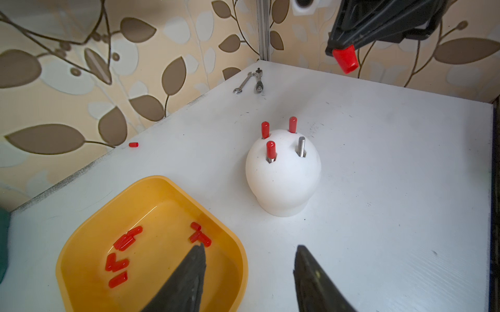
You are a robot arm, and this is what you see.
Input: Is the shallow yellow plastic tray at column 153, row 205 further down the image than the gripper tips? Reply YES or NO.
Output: NO.
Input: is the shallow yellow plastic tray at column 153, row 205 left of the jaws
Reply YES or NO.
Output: YES
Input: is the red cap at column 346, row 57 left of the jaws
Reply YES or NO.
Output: NO
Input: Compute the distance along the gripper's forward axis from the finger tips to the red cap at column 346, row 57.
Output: Still 9.1 centimeters.
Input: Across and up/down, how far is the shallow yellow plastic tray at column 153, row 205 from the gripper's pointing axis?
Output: Go 17.7 centimeters left and 13.5 centimeters down.
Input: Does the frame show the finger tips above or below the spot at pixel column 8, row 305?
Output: The finger tips appear above the spot at pixel column 8, row 305 in the frame.
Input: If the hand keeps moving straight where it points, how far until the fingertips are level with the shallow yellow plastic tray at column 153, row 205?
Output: 18.7 centimeters in the pointing direction.
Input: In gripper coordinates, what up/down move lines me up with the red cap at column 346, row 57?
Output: Move 9.0 centimeters up.
